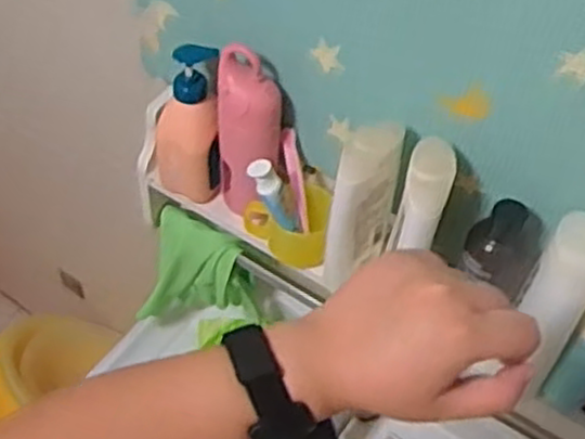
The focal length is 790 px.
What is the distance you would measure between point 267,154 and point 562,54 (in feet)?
1.06

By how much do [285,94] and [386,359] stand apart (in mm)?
463

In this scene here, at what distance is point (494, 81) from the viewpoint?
2.219ft

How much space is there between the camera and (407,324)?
16.69 inches

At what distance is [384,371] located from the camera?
42.3 centimetres

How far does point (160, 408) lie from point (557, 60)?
406mm

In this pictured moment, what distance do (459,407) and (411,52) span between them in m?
0.36

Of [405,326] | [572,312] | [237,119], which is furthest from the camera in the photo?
[237,119]

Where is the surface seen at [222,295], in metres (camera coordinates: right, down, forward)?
(-0.096, 0.101, 1.053)

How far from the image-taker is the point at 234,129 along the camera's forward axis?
82.5 centimetres

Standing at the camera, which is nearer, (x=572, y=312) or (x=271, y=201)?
(x=572, y=312)

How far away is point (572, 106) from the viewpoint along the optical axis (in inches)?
25.65

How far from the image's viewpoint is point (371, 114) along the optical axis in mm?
771

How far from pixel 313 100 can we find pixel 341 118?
0.04 m

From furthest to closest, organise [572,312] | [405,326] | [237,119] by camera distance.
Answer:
[237,119] → [572,312] → [405,326]

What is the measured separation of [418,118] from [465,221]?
4.52 inches

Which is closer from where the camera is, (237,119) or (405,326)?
(405,326)

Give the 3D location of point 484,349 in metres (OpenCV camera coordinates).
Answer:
(0.095, 0.066, 0.417)

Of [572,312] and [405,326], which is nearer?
[405,326]

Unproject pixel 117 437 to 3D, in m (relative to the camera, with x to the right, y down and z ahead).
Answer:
(-0.092, 0.114, 0.406)

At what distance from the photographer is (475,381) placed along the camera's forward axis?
0.44 m

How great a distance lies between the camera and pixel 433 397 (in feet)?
1.40

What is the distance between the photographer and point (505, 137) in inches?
27.93
